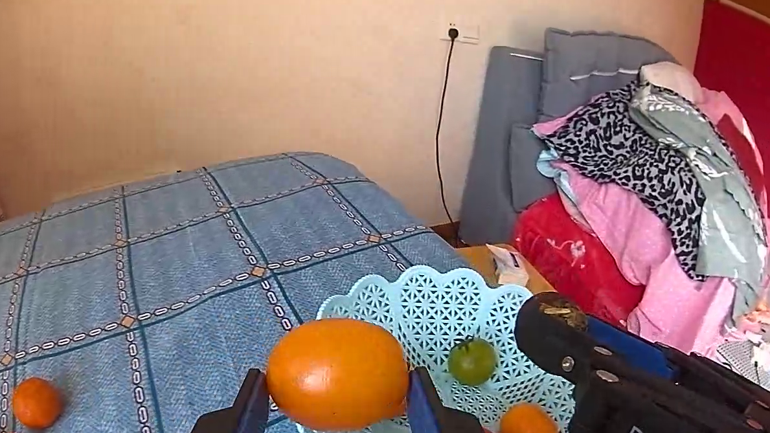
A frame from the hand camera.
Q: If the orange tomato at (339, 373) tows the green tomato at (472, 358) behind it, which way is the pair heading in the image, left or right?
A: Left.
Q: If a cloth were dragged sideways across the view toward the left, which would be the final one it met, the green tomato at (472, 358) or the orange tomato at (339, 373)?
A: The orange tomato.
